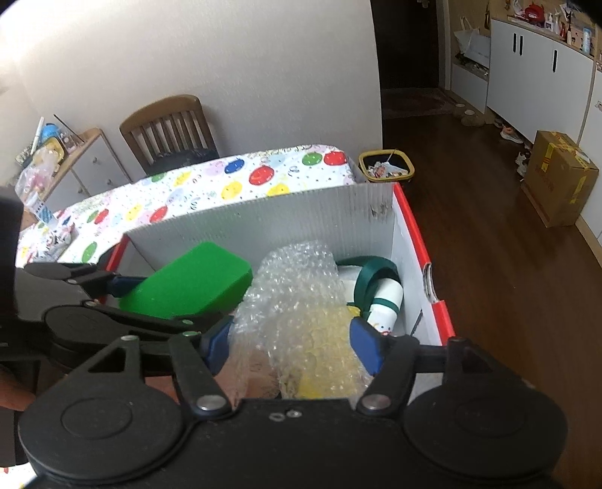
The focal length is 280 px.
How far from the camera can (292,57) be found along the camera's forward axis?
889 millimetres

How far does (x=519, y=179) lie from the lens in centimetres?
132.5

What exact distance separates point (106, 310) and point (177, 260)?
0.106 metres

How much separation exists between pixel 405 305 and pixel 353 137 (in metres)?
1.136

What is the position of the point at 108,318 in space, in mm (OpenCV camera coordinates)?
(-101, 33, 124)

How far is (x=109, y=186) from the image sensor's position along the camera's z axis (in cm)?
108.2

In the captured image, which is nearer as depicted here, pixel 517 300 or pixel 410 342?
pixel 410 342

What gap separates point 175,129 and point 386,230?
1.152 metres

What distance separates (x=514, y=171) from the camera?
1.379m

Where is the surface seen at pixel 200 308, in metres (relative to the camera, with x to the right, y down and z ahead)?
(-0.069, 0.038, 0.194)

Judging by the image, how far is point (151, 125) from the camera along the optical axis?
41.12 inches

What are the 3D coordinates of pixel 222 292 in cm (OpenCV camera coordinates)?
(-5.6, 2.7, 20.7)

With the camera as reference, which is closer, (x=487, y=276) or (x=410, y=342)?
(x=410, y=342)

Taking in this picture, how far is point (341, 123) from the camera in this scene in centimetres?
112.9

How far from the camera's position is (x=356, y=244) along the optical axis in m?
0.272

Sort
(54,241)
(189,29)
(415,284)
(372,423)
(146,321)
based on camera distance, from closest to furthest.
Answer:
(372,423), (146,321), (415,284), (54,241), (189,29)

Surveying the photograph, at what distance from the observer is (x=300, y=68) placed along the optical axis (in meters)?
0.930

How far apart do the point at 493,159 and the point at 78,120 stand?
2.472 m

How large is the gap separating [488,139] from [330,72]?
4.980 feet

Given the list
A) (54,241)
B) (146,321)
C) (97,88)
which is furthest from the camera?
(97,88)

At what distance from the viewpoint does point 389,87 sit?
2.247 meters

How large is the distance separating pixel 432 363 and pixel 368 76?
119.4 centimetres

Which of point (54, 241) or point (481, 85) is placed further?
point (481, 85)
